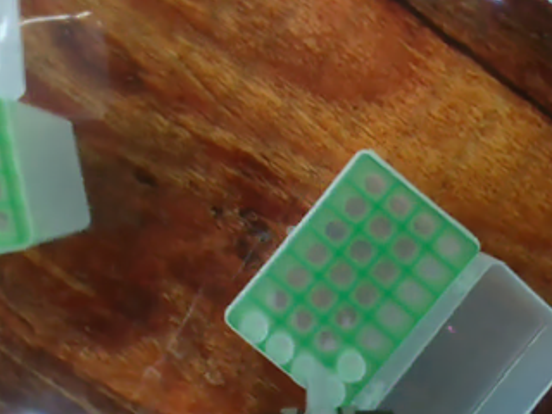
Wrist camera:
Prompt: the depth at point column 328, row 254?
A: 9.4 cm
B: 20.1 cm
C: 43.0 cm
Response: C

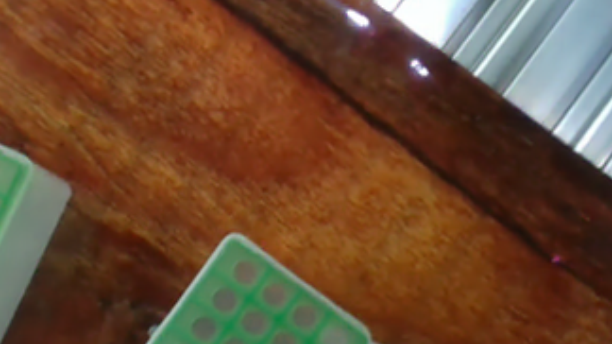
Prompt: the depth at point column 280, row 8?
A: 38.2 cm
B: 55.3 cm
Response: B

